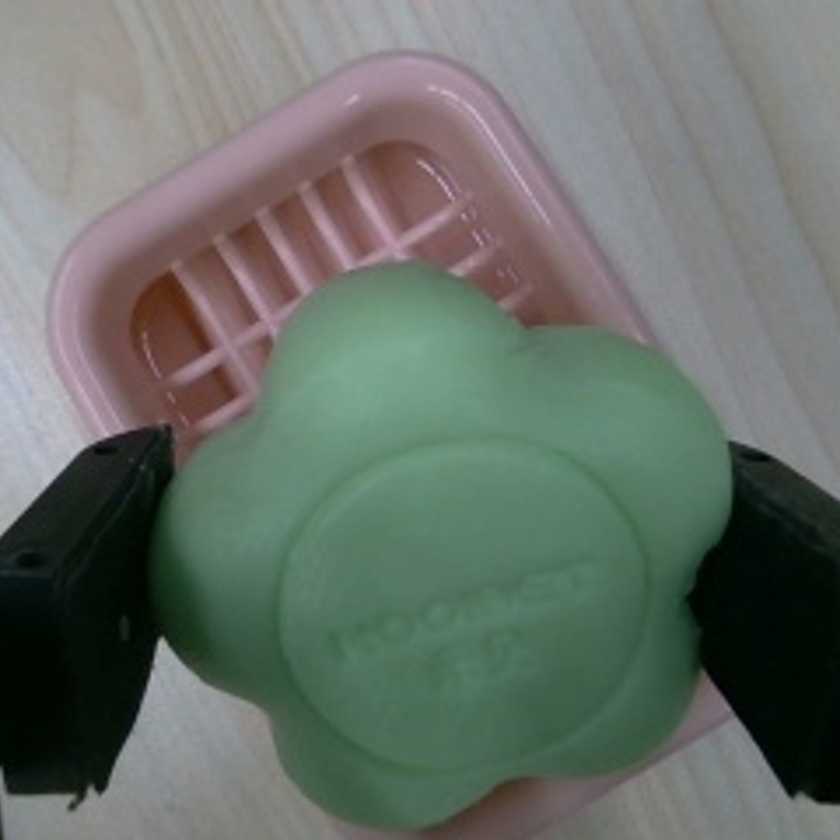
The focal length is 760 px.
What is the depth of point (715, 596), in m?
0.084
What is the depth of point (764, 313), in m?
0.154
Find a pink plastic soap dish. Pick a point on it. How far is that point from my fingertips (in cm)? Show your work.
Where the fingertips would meet: pixel (401, 463), depth ≈ 11.2 cm
Pink plastic soap dish: pixel (386, 169), depth ≈ 13.2 cm
Ahead = object depth − fingertip depth = 13.2 − 11.2 = 2.0 cm
Right of the fingertips ≈ -0.1 cm
Down from the fingertips ≈ -5.0 cm
Total distance = √(ahead² + right² + down²) = √(2.0² + (-0.1)² + (-5.0)²) = 5.4 cm
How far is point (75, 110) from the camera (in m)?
0.157
